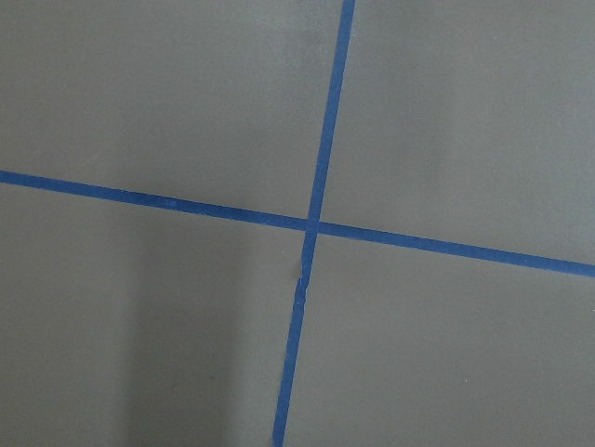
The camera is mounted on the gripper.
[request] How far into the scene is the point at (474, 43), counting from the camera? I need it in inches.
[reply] ~14.4 in
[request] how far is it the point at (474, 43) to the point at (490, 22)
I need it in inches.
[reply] ~0.9 in
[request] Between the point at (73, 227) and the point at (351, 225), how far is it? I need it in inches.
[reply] ~9.2 in
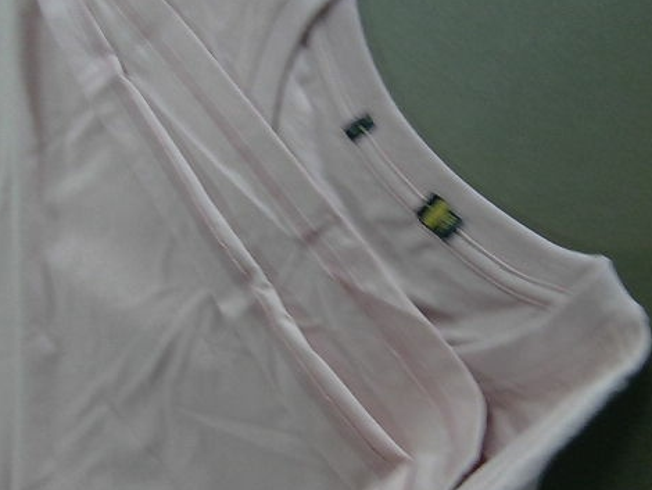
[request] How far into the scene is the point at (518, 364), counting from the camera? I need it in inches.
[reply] ~9.5 in
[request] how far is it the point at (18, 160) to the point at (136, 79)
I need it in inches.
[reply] ~3.0 in
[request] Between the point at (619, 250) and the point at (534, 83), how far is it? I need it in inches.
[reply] ~2.8 in
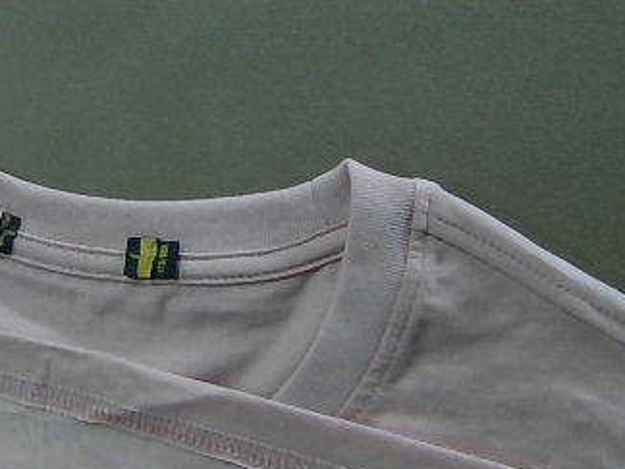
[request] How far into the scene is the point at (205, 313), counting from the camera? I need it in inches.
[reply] ~10.2 in
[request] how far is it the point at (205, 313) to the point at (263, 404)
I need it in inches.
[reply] ~1.2 in
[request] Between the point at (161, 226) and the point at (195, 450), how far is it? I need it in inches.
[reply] ~2.6 in
